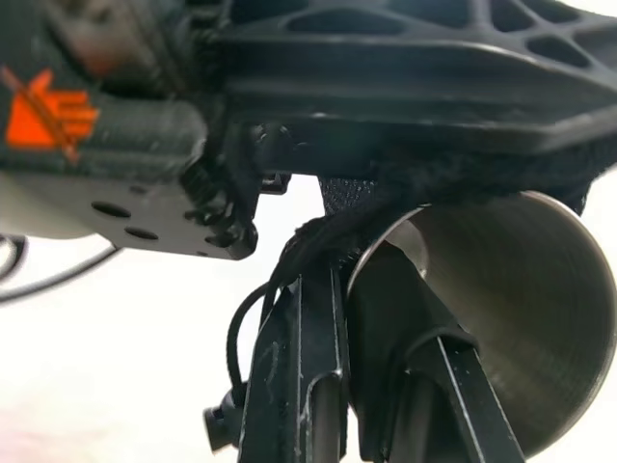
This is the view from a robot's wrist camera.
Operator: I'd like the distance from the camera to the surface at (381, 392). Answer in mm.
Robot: The surface at (381, 392) sits about 63 mm away.
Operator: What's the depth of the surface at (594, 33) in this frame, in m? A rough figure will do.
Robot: Depth: 0.06 m.
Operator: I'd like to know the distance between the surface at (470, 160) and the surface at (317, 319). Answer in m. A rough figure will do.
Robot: It comes to 0.04 m.
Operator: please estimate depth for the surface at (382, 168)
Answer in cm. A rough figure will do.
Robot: The camera is 7 cm from the surface at (382, 168).
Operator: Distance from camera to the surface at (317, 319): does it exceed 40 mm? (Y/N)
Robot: Y.
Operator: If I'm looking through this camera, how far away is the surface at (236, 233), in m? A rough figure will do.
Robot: Approximately 0.07 m.
